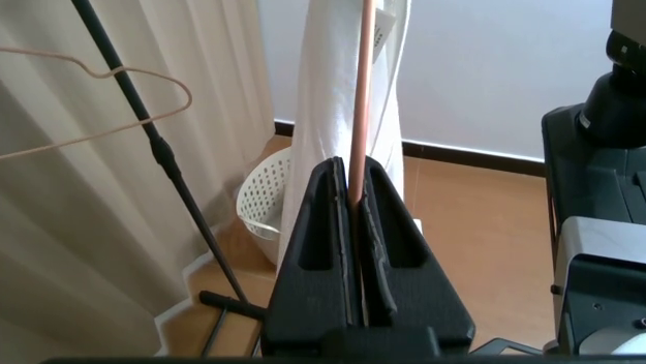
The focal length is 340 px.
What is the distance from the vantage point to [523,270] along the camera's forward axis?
1.361m

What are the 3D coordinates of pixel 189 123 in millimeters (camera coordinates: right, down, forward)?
(-448, -197, 1127)

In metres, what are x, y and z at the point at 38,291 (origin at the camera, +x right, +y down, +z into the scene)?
(-0.618, 0.238, 0.723)

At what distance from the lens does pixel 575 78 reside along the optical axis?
1.365 metres

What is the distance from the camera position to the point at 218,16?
116.0 cm

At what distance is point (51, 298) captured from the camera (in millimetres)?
753

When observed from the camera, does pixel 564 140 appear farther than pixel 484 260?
No

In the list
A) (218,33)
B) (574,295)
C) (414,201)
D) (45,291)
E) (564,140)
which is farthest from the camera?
(414,201)

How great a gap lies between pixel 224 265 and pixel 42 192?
18.57 inches

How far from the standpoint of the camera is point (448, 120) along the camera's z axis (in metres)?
1.657

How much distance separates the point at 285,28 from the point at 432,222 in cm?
109.5

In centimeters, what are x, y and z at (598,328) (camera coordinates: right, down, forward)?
(27.9, 14.8, 33.8)

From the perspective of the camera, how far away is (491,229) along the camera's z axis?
4.934ft

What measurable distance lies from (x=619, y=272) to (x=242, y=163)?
4.729 feet

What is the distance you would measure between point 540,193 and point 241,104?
1461 millimetres

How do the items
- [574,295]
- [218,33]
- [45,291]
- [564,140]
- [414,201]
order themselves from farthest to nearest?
[414,201], [218,33], [45,291], [564,140], [574,295]

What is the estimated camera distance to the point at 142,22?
0.839 m

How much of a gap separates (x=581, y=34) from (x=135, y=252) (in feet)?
5.668

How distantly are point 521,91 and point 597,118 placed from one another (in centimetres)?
119.1

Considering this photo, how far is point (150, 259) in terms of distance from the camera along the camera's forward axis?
1071 mm

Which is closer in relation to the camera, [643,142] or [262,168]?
[643,142]

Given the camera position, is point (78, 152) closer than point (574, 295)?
No

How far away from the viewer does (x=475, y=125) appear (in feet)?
5.388
